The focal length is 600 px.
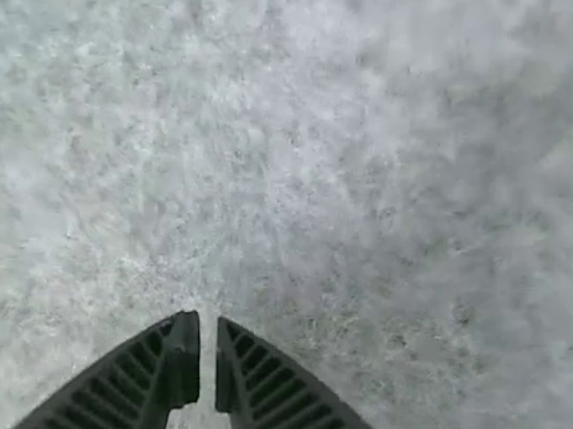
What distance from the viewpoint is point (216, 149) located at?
0.17 m

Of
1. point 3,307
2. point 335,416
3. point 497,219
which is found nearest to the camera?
point 335,416

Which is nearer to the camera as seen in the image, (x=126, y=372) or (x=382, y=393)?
(x=126, y=372)

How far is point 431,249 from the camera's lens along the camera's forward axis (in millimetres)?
178

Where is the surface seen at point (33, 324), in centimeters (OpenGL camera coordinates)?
(-7.0, -3.0, -16.1)

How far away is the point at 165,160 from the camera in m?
0.17

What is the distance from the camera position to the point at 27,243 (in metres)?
0.16

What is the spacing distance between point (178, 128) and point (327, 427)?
0.10 m

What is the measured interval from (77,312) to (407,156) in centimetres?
10.6

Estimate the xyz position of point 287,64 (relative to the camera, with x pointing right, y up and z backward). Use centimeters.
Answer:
(0.0, 4.5, -18.2)

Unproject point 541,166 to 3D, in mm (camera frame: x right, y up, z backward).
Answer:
(76, 14, -187)

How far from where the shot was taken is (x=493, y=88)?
189 mm

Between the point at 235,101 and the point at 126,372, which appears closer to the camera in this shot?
the point at 126,372

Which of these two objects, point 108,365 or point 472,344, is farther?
point 472,344

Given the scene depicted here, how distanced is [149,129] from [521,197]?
0.11 metres

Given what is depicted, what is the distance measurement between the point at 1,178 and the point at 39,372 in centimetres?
5.6

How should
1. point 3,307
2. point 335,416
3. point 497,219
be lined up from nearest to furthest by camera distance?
point 335,416 < point 3,307 < point 497,219

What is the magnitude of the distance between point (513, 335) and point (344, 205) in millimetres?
61

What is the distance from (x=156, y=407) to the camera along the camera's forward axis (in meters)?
0.10

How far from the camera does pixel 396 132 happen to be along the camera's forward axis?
18.3 cm

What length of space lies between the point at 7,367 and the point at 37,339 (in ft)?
0.04

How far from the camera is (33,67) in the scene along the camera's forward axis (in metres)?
0.17

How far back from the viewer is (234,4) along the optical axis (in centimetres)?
18.3
